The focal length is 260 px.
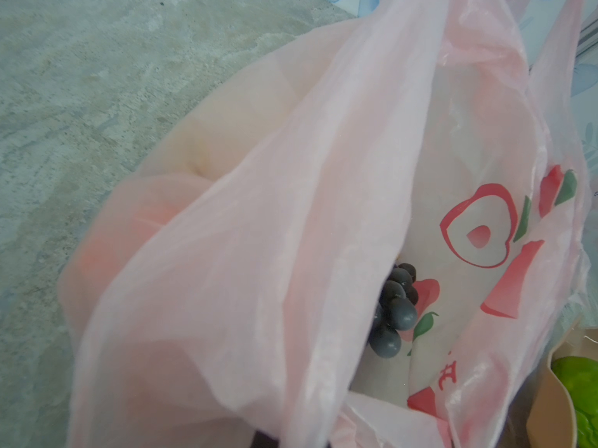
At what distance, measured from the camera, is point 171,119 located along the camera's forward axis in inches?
7.50

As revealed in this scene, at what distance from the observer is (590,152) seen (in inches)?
21.69

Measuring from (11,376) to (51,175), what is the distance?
0.311 ft

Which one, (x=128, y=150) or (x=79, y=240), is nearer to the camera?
(x=79, y=240)

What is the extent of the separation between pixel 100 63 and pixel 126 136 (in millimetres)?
57

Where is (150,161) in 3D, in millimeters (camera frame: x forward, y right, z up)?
(170, -97, 38)

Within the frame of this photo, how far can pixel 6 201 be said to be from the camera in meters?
0.131

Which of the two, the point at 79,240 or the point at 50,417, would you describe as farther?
the point at 79,240

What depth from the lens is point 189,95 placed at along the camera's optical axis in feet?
0.672

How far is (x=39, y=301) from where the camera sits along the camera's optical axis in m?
0.124

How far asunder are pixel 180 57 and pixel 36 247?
16.6 centimetres

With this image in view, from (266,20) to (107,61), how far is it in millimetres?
173

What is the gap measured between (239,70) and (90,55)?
4.35 inches

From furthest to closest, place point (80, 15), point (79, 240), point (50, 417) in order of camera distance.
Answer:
point (80, 15), point (79, 240), point (50, 417)

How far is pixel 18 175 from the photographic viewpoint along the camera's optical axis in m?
0.137

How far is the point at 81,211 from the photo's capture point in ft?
0.476

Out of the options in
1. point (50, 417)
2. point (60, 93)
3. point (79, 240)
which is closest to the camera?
point (50, 417)

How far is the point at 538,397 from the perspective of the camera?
0.223 meters

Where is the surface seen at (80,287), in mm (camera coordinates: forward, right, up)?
(130, -112, -30)

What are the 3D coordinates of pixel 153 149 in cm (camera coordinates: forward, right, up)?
(17.5, -9.9, 4.7)

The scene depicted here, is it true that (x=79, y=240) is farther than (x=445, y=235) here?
No

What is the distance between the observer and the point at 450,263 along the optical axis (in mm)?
221

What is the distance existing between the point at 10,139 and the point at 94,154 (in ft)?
0.124
